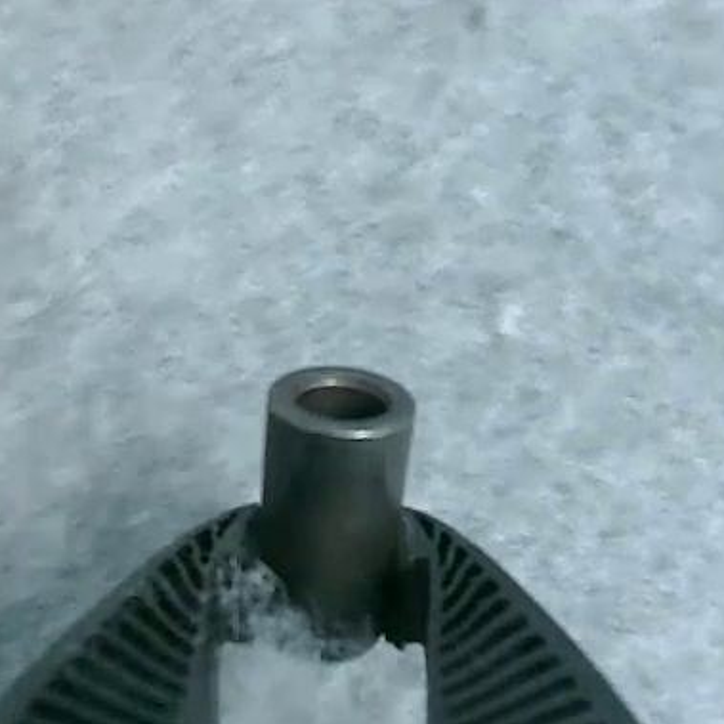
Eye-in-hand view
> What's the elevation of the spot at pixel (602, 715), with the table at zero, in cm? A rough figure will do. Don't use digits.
Ten centimetres
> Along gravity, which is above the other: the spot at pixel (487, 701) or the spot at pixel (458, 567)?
The spot at pixel (487, 701)
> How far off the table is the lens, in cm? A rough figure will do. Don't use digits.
Nineteen centimetres
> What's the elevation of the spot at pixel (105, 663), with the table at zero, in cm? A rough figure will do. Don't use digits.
Ten centimetres
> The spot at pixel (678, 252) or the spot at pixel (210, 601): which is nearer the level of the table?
The spot at pixel (678, 252)
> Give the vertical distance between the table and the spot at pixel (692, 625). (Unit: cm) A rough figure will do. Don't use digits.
Zero centimetres
